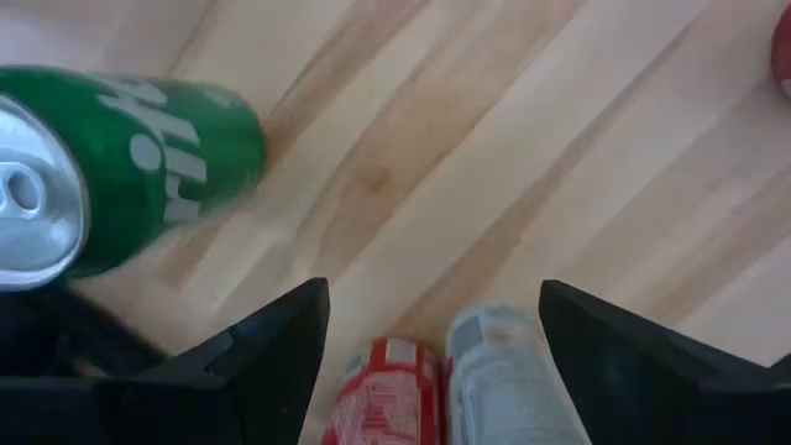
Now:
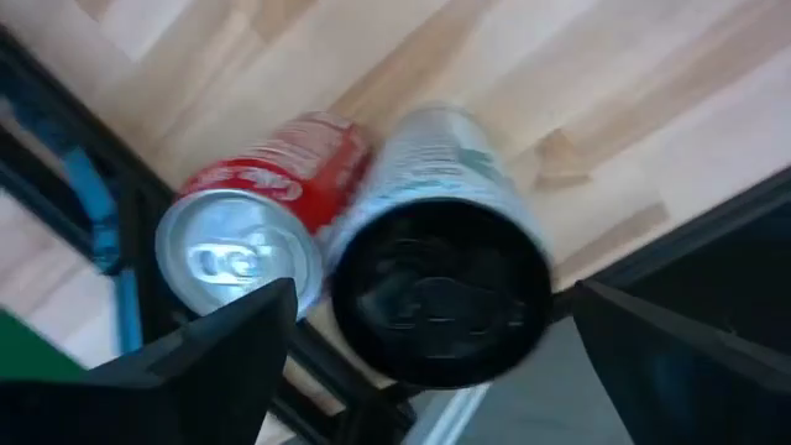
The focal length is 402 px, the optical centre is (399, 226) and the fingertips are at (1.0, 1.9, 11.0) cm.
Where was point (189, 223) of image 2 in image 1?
out of view
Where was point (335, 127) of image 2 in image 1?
[410, 369]
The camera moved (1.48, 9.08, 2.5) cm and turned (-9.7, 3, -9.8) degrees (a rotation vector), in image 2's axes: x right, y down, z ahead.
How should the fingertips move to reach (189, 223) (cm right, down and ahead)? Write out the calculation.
Match in image 1: out of view, so can't triangulate
Depth ≈ 13.3 cm
Right of the camera = (x - centre x) * depth / focal length = (189 - 399) * 13.3 / 402 = -6.9 cm
Down from the camera = (y - centre y) * depth / focal length = (223 - 226) * 13.3 / 402 = -0.1 cm
Offset = (right, down, depth) - fingertips = (-6.9, -0.1, 13.3) - (1.0, 1.9, 11.0) = (-7.9, -2.0, 2.3) cm
Between the fingers? no
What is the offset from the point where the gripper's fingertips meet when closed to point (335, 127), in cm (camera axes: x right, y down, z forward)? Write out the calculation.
Match in image 1: (410, 369)
Lens distortion: small
Corrected for the turn = (410, 369) rotated by (9.7, -3, 9.8) degrees = (371, 295)
Parallax in y = 295 - 127 = 168 px
Pixels from centre = 295 - 226 = 69 px
Depth = (focal length * move down - pixels from centre * move ahead) / parallax = (402 * 9.08 - 69 * 2.5) / 168 = (3650.16 - 172.5) / 168 = 3477.66 / 168 = 20.7 cm
Right of the camera = (x - centre x) * depth / focal length = (335 - 399) * 20.7 / 402 = -3.3 cm
Down from the camera = (y - centre y) * depth / focal length = (127 - 226) * 20.7 / 402 = -5.1 cm
Offset = (right, down, depth) - fingertips = (-3.3, -5.1, 20.7) - (1.0, 1.9, 11.0) = (-4.3, -7.0, 9.7) cm
Between the fingers? no
